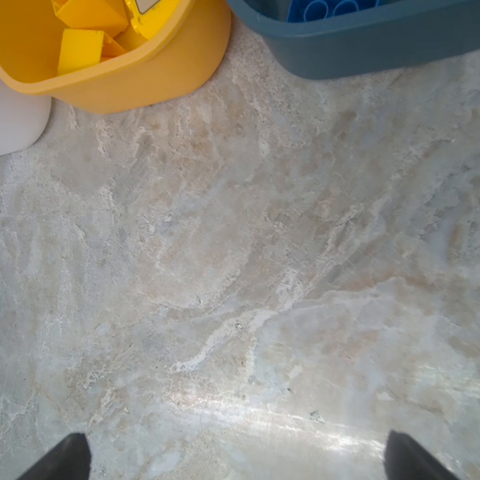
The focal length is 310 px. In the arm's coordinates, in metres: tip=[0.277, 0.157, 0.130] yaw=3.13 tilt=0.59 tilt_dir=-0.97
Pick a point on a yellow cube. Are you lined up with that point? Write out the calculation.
Yellow cube: pixel (85, 46)
Where the gripper would land: (299, 355)
Gap right in the image ≈ -0.137 m
Gap up in the image ≈ 0.197 m
Image right, in the arm's axes = (cos(yaw), sin(yaw)) = (cos(3.13), sin(3.13)) = (-1.000, 0.012)
Image up, in the arm's axes = (-sin(yaw), cos(yaw)) = (-0.012, -1.000)
Move = gap right × image right + gap up × image up = -0.137 × (-1.000, 0.012) + 0.197 × (-0.012, -1.000) = (0.135, -0.199) m
New position = tip + move = (0.277, 0.157) + (0.135, -0.199) = (0.412, -0.042) m
Length of the move = √(0.135² + (-0.199)²) = 0.240 m
Lined up (within 0.02 m)? 0.240 ≥ 0.02, so no
